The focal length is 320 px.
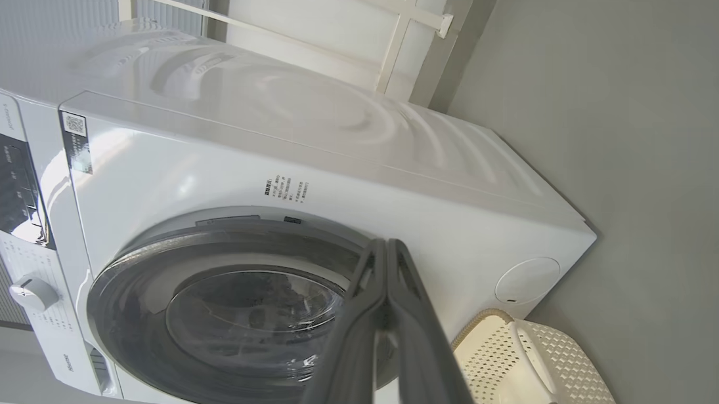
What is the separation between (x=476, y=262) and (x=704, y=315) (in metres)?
0.250

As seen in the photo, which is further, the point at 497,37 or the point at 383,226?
the point at 497,37

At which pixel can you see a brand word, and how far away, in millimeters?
(67, 359), 519 millimeters

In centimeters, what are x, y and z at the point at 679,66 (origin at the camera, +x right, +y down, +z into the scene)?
(41.6, -17.7, 37.5)

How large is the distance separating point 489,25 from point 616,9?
479 mm

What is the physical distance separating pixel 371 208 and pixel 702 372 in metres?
0.396

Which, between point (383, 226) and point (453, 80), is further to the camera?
point (453, 80)

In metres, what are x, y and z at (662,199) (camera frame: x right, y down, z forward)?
(0.383, -0.003, 0.374)

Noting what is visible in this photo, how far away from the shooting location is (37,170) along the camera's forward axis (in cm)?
33.3

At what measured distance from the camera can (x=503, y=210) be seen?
16.12 inches

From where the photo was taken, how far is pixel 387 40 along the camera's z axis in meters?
1.024

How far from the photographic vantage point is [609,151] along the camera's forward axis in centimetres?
46.0

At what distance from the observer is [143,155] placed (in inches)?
13.05

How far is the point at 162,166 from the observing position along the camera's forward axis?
0.341 meters

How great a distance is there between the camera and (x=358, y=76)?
1.080 metres

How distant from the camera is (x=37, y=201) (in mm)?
356

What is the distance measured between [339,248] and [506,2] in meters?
0.876

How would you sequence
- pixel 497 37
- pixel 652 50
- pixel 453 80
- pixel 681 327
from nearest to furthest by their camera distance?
pixel 681 327
pixel 652 50
pixel 497 37
pixel 453 80
